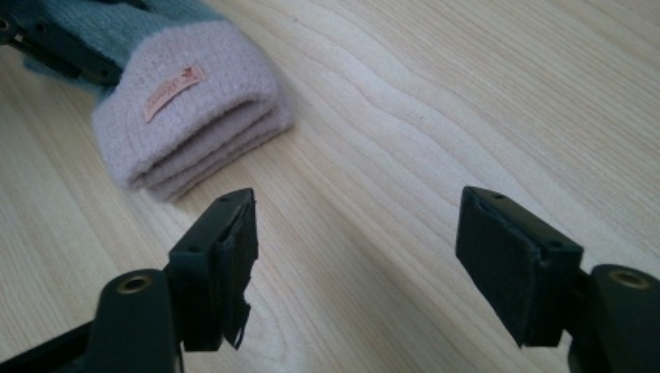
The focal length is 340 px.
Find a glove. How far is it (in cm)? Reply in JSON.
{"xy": [193, 109], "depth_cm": 14.0}
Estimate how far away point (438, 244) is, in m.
0.148
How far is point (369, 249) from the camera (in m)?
0.150
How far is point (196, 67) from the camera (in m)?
0.146
